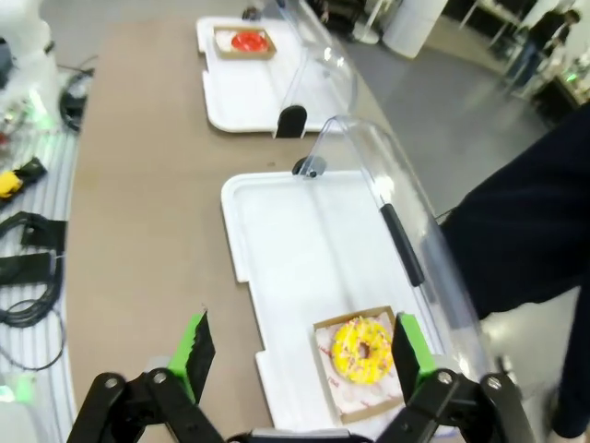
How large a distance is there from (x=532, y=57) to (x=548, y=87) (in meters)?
0.54

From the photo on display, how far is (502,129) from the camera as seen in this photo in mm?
2972

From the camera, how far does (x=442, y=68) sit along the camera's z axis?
3239 mm

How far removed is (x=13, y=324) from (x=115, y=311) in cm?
28.5

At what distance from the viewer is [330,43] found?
21.64 inches

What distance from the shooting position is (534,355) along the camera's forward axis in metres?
1.66

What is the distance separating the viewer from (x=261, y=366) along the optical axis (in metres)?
0.40

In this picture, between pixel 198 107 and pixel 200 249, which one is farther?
pixel 198 107

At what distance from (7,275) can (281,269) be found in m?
0.54

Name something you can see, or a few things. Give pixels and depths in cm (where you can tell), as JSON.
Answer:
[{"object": "yellow donut", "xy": [361, 349], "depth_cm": 43.5}, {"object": "dark sleeve", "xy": [525, 232]}]

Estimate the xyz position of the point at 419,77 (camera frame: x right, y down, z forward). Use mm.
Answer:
(1228, -1482, 2905)

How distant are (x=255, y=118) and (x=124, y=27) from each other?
1.708ft

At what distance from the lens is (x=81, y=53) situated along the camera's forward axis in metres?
1.69

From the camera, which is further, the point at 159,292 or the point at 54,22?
the point at 54,22

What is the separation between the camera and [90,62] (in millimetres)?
1680

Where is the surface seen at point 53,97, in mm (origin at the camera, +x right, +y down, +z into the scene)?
(-627, -339, 653)

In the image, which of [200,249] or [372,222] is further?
[372,222]

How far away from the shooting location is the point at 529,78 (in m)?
3.69
